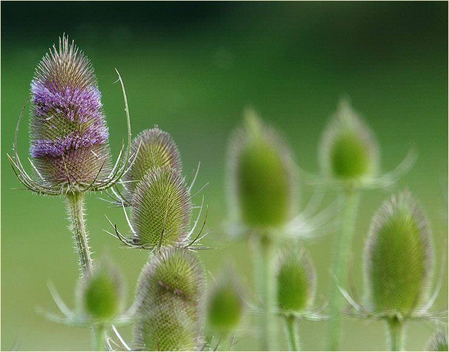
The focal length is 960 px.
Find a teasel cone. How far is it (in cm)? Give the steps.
Position in the image: (67, 121)
Opposite edges: (61, 39), (73, 190)
Size in the image = sqrt((73 - 61)**2 + (190 - 39)**2) = 151 px
Actual size ~ 8.1 cm
Distance = focal length * actual size / size in the image = 960 * 8.1 / 151 = 51.5 cm
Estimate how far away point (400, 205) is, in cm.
42.3
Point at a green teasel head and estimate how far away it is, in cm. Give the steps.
Position in the image: (398, 257)
Opposite edges: (393, 317), (403, 192)
Size in the image = sqrt((403 - 393)**2 + (317 - 192)**2) = 125 px
Actual size ~ 5.4 cm
Distance = focal length * actual size / size in the image = 960 * 5.4 / 125 = 41.5 cm
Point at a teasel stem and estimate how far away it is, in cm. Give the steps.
Position in the image: (79, 230)
Opposite edges: (73, 192), (86, 275)
Size in the image = sqrt((86 - 73)**2 + (275 - 192)**2) = 84 px
Actual size ~ 4.5 cm
Distance = focal length * actual size / size in the image = 960 * 4.5 / 84 = 51.4 cm
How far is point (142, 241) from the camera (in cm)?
47.5
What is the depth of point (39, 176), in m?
0.524
